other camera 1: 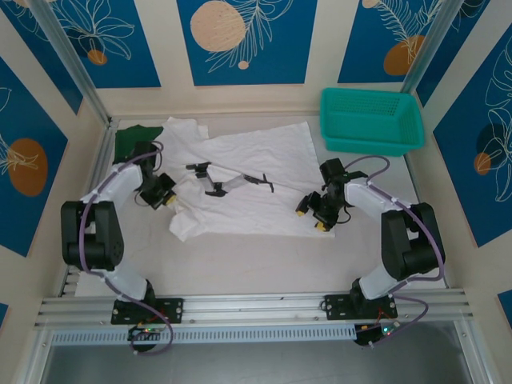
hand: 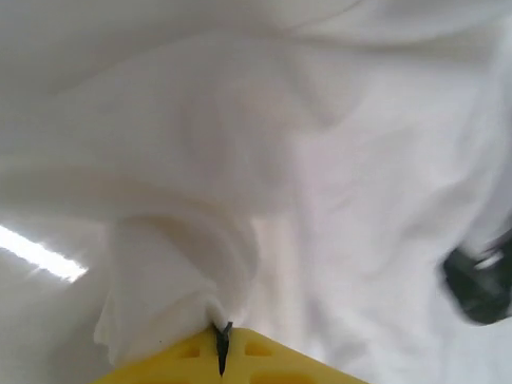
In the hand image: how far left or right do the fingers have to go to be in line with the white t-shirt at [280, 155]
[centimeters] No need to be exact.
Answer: 2 cm to the right
